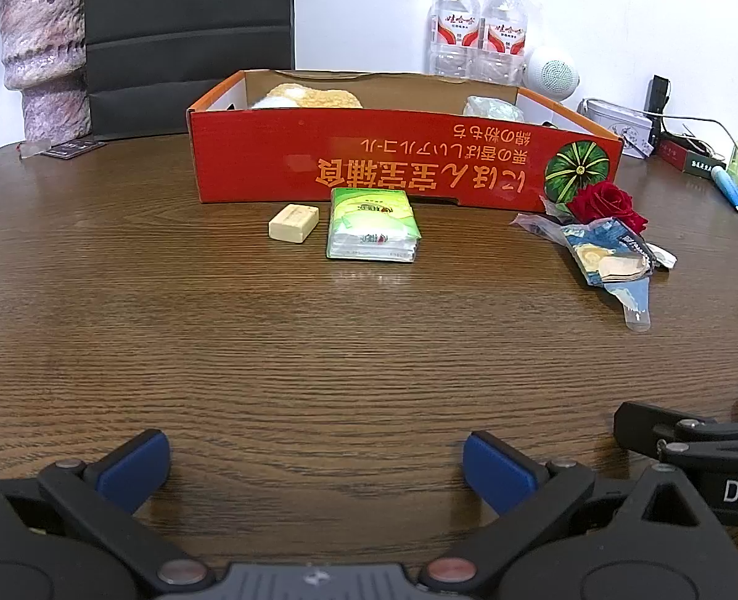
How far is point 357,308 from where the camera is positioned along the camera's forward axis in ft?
0.73

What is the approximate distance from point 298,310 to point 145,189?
0.21 m

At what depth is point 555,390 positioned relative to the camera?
0.19 meters

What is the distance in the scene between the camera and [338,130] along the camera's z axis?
0.952ft

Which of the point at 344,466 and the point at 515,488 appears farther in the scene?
the point at 344,466

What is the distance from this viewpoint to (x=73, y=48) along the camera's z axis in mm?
424

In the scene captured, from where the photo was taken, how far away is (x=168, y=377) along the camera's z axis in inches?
6.95

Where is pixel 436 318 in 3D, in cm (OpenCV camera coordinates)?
(3.2, 0.9, 22.2)

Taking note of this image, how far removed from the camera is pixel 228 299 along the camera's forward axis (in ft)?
0.73

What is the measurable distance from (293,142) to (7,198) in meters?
0.30

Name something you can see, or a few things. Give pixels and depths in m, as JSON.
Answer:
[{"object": "vase", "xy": [44, 58], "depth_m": 0.399}, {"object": "red cardboard box", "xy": [383, 169], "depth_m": 0.311}, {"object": "beige block", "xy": [294, 222], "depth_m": 0.269}, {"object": "green tissue pack", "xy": [371, 224], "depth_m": 0.254}, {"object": "blue snack bag", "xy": [611, 261], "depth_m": 0.252}]

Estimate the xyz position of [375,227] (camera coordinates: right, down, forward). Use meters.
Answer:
(0.004, -0.040, 0.253)

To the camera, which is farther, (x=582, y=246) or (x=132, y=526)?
(x=582, y=246)

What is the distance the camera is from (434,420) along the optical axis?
0.556ft

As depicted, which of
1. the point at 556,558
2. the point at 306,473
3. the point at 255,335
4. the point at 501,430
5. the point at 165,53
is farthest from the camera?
the point at 165,53

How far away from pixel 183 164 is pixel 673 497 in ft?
1.40

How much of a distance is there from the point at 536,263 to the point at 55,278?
29.4 centimetres

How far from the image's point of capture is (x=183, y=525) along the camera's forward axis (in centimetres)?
12.5
